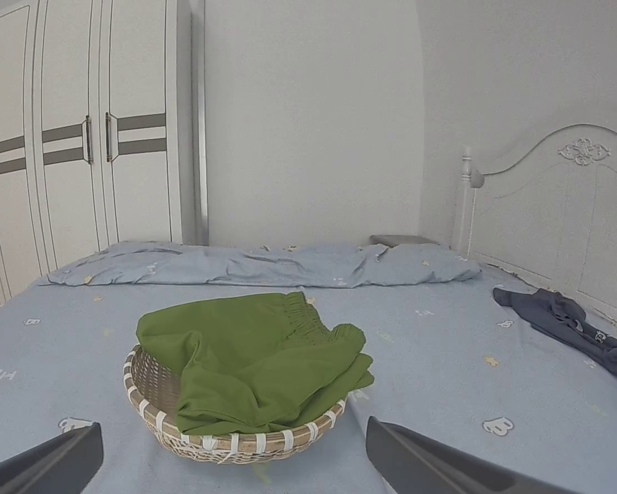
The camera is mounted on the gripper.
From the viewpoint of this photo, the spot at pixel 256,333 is 39.0 cm away.
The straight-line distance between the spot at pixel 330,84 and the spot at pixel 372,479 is 207.6 cm.
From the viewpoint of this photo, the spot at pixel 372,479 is 25.8 cm away.
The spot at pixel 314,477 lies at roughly 25.7 cm from the camera.
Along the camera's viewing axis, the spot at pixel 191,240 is 157.1 cm out.
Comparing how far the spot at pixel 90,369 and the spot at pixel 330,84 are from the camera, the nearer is the spot at pixel 90,369.
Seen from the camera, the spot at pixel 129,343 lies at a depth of 47.0 cm.
